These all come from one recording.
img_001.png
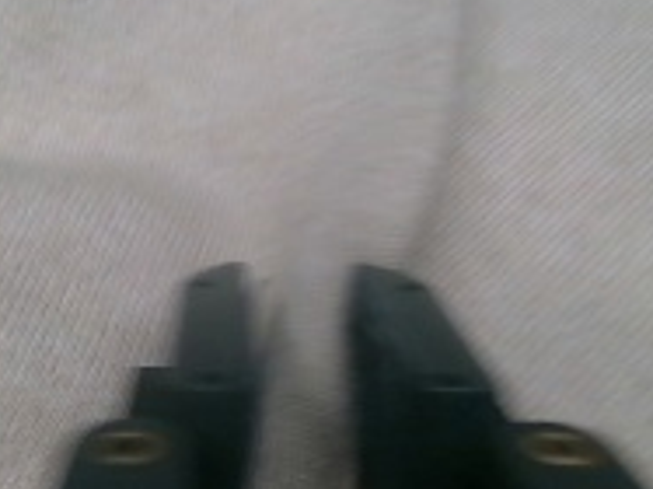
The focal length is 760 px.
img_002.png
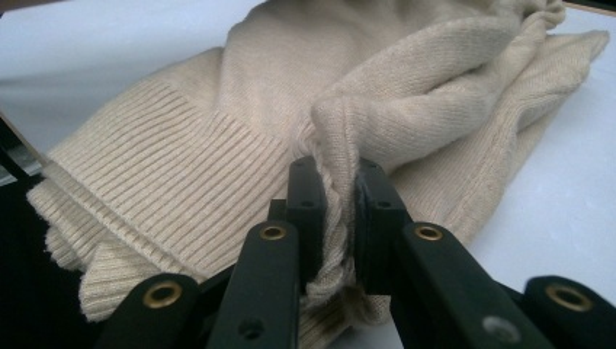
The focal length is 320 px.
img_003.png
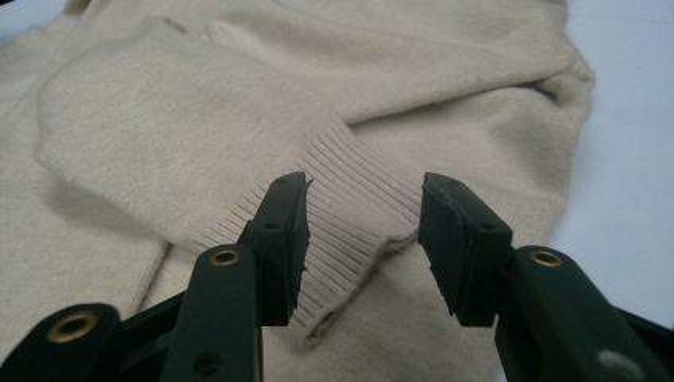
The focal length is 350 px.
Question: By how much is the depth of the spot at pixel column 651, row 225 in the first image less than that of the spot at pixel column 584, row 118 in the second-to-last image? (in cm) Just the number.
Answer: 9.1

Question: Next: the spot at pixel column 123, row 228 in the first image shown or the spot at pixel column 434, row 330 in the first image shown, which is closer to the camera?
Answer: spot at pixel column 434, row 330 in the first image shown

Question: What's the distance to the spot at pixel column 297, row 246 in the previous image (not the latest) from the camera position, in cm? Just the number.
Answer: 6.9

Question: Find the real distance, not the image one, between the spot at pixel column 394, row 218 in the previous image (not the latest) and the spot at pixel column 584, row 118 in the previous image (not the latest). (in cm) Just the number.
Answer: 23.7

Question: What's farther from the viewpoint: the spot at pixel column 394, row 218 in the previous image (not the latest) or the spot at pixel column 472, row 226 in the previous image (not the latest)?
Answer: spot at pixel column 472, row 226 in the previous image (not the latest)

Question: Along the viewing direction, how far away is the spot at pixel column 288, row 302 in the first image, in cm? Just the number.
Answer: 10.5

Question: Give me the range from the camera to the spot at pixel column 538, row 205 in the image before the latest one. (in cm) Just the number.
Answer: 17.1

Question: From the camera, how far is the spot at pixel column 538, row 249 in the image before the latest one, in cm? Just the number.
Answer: 15.2

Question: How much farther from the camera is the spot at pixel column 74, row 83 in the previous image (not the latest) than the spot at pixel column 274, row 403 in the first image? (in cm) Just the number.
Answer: 14.3

